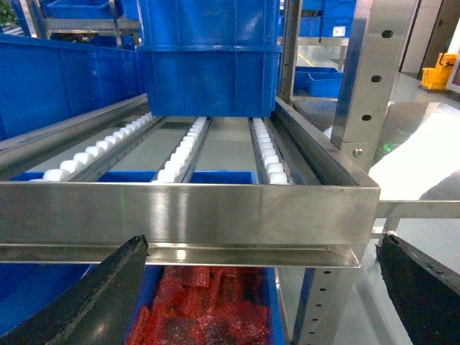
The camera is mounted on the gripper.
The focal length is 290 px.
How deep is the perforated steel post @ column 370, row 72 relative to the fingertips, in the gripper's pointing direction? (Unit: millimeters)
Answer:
287 mm or so.
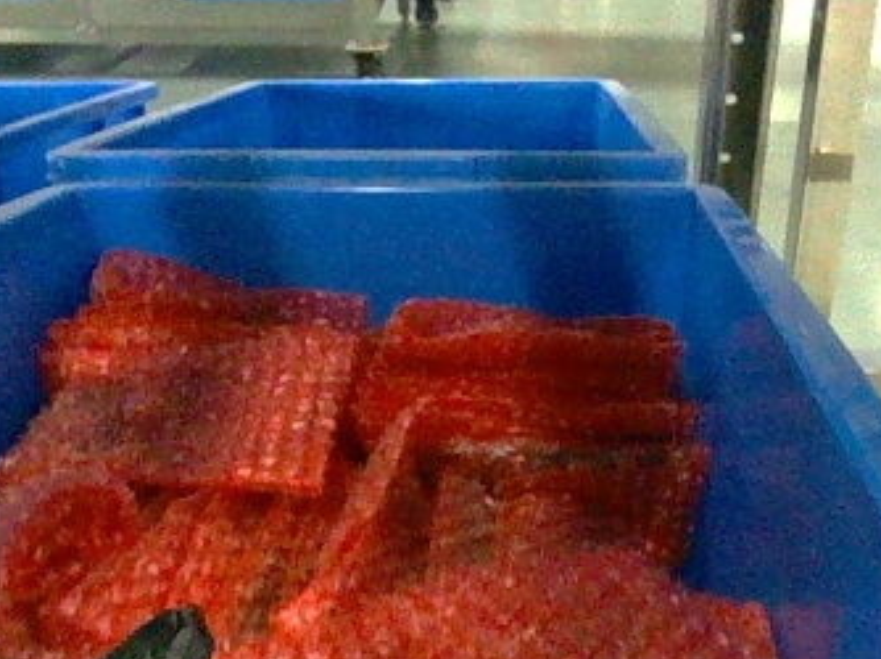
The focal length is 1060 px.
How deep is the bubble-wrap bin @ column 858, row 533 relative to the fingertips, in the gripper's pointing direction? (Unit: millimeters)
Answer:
115 mm or so.
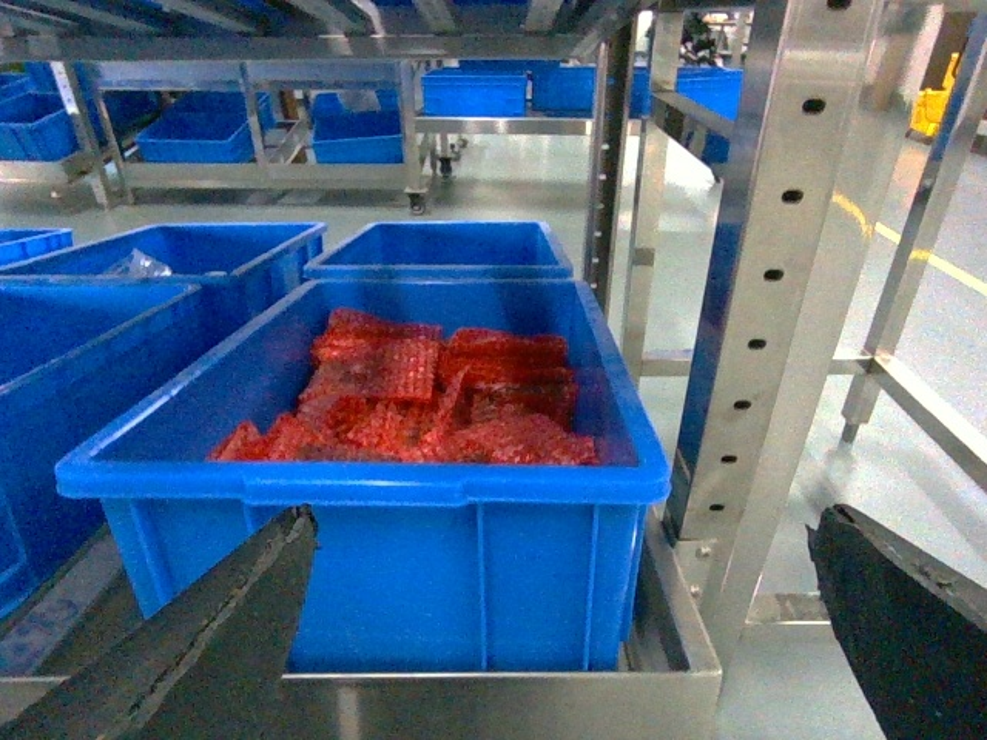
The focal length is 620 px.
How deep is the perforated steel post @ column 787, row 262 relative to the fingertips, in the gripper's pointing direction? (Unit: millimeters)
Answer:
300 mm or so.
